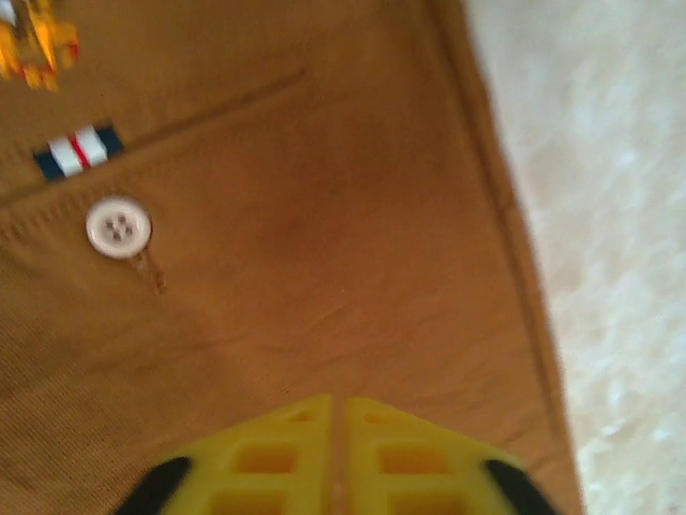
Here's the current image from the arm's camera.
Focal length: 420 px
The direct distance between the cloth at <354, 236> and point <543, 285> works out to 0.12 m.
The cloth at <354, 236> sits 0.17 m from the camera.
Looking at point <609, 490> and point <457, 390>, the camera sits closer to point <457, 390>.
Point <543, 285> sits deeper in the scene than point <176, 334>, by 0.08 m.
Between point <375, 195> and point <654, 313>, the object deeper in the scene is point <654, 313>.
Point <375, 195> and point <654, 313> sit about 0.22 m from each other.
